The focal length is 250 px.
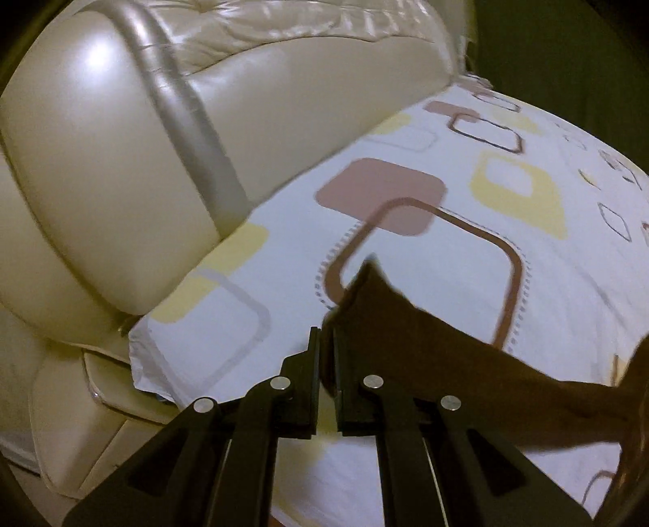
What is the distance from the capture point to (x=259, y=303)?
11.15 inches

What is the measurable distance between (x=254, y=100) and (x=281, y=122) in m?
0.07

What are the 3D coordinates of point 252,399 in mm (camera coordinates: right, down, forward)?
(-24, 42, 70)

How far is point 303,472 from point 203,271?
0.939 ft

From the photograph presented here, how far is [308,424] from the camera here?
6.5cm

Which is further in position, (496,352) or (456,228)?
(456,228)

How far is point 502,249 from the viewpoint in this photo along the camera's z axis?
27.3 cm

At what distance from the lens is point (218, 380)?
0.23 meters

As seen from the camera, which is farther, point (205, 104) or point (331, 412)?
point (205, 104)

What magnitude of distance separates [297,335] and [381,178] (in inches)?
11.66

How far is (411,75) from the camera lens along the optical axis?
600mm

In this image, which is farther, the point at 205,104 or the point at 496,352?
the point at 205,104

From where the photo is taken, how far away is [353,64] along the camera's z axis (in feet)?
1.43

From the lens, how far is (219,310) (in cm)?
28.4

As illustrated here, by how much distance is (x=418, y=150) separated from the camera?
17.73 inches

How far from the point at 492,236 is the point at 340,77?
1.466ft

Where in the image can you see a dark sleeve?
(426, 345)

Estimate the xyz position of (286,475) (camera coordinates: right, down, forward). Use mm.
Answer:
(-35, 184, 163)
